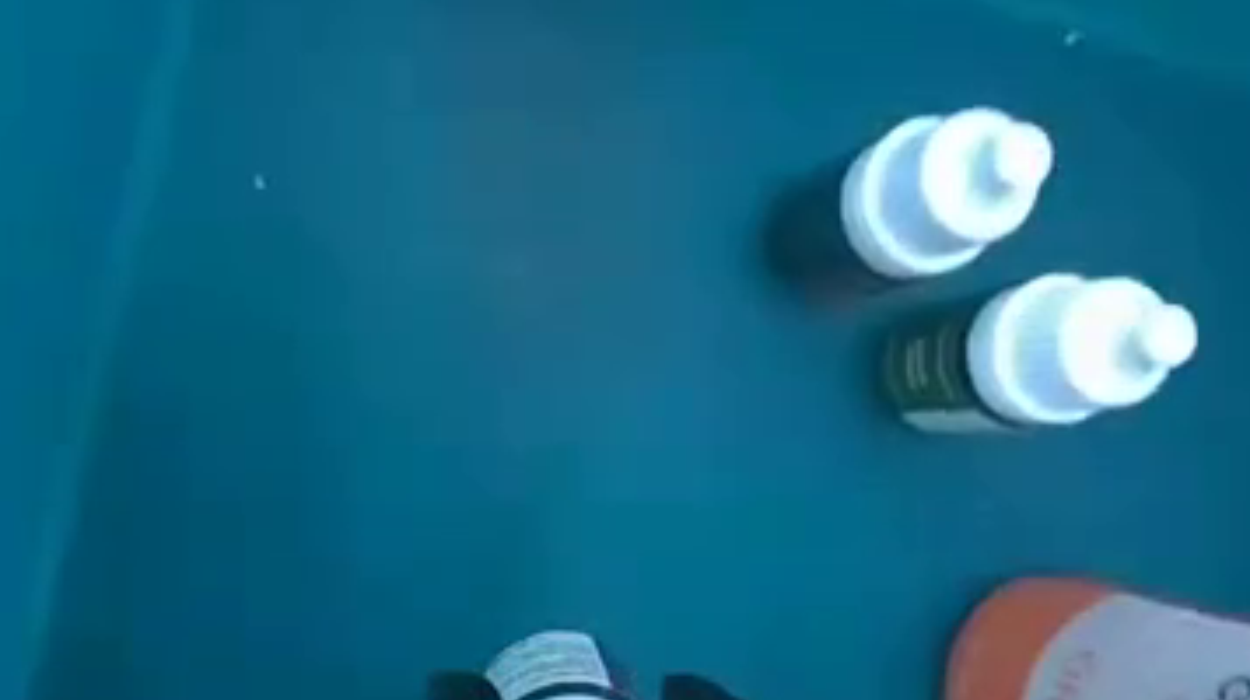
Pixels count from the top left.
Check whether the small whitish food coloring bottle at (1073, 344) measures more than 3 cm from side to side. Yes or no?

No.

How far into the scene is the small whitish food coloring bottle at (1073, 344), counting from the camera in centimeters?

13.2 cm.

